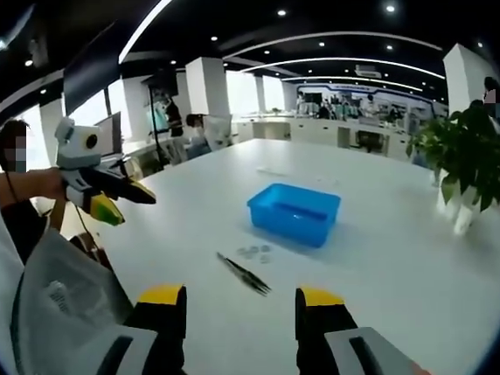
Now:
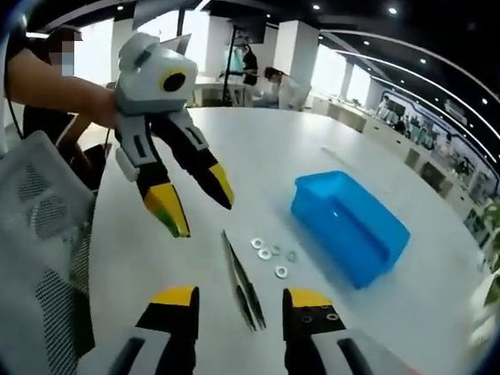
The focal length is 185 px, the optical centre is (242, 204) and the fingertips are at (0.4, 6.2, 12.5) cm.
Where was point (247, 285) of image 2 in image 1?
[247, 273]
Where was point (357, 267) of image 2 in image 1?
[312, 235]
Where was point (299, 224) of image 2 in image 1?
[261, 229]
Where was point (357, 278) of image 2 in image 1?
[315, 241]
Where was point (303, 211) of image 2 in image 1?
[260, 220]
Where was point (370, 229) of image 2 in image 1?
[312, 210]
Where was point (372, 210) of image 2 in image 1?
[307, 197]
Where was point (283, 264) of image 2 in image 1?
[262, 254]
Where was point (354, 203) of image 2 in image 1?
[293, 199]
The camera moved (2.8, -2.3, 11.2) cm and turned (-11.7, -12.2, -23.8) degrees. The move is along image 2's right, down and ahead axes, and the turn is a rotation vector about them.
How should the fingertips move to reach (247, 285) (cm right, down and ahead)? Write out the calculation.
Same point in image 1: (247, 273)
Lens distortion: small
Without the rotation = (247, 273) rotated by (11.7, 12.2, 23.8) degrees = (265, 238)
Parallax in y = 238 - 285 = -47 px
Pixels from centre = 238 - 204 = 34 px
Depth = (focal length * move down - pixels from centre * move ahead) / parallax = (185 * (-2.3) - 34 * 11.2) / (-47) = (-425.5 - 380.8) / (-47) = -806.3 / (-47) = 17.2 cm
Right of the camera ≈ 0.5 cm
Down from the camera ≈ 8.0 cm
Offset = (right, down, depth) - fingertips = (0.5, 8.0, 17.2) - (0.4, 6.2, 12.5) = (0.1, 1.8, 4.7) cm
Would closing now pinch that exact spot? no
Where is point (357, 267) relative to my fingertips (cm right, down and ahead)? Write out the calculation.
Same point in image 1: (312, 235)
Lens distortion: too large to triangulate
Depth by eye ≈ 17.1 cm
Right of the camera ≈ 13.1 cm
Down from the camera ≈ 7.1 cm
Offset = (right, down, depth) - fingertips = (13.1, 7.1, 17.1) - (0.4, 6.2, 12.5) = (12.7, 0.9, 4.6) cm
Would closing now pinch that exact spot? no
